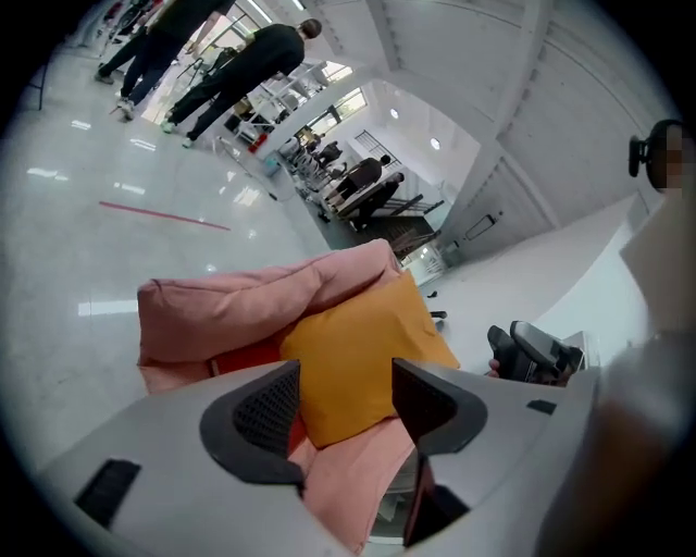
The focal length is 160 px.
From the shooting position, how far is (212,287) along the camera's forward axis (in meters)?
0.230

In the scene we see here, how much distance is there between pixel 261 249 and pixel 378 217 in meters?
4.123

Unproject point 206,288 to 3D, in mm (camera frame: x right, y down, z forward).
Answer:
(-228, 13, 217)

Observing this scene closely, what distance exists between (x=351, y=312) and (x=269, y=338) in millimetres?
237

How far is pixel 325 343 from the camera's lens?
16.20 inches

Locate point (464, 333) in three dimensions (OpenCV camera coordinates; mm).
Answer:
(730, 330, 883)

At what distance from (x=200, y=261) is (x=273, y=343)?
0.847m

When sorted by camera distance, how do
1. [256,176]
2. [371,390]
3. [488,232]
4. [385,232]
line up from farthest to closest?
1. [385,232]
2. [488,232]
3. [256,176]
4. [371,390]

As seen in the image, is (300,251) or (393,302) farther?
(300,251)

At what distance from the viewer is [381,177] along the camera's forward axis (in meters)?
3.515

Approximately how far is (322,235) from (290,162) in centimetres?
225.6

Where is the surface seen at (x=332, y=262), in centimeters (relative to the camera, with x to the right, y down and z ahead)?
(-4.8, -5.5, 49.2)

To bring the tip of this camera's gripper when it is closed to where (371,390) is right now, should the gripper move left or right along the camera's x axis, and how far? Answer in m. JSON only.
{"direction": "right", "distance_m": 0.051}

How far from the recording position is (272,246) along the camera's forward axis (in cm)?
153.0

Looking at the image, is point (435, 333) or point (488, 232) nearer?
point (435, 333)

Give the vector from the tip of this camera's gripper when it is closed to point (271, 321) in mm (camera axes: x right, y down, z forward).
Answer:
(-183, 39, 240)

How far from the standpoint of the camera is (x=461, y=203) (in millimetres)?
2860

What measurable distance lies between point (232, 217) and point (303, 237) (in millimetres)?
987

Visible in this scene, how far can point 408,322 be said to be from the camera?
44.0 cm

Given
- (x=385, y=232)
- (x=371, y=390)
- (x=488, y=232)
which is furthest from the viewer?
(x=385, y=232)

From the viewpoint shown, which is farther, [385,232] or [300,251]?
[385,232]

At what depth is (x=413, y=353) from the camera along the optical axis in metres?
0.413

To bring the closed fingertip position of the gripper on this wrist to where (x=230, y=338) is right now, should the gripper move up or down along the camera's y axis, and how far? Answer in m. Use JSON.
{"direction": "down", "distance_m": 0.057}

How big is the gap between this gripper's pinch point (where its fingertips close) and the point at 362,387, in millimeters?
348

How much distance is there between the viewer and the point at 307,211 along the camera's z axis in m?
2.116

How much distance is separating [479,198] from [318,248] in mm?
3025

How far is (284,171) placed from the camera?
2.307 m
